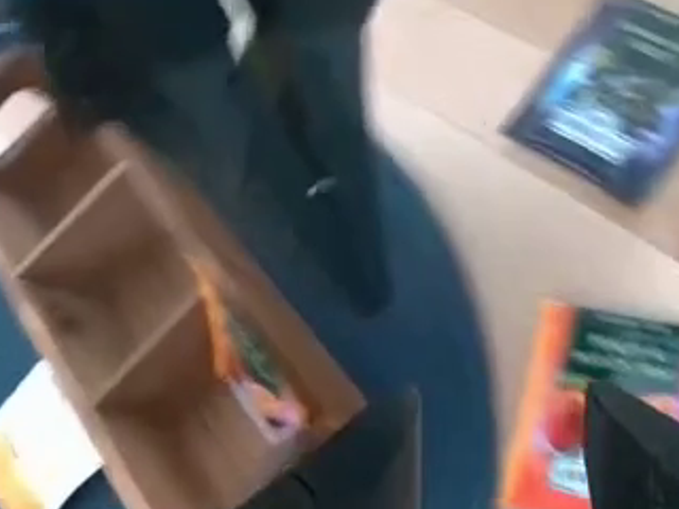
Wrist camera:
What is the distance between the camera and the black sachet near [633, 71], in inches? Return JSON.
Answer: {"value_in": 10.3}
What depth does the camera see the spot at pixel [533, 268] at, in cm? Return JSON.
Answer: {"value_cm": 25.4}
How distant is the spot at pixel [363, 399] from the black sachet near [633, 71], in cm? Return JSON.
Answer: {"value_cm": 16.7}
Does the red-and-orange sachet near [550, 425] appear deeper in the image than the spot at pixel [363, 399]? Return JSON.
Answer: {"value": false}
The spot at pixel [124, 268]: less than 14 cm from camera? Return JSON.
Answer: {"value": false}
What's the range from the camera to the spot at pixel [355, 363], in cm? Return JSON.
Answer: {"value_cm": 28.0}
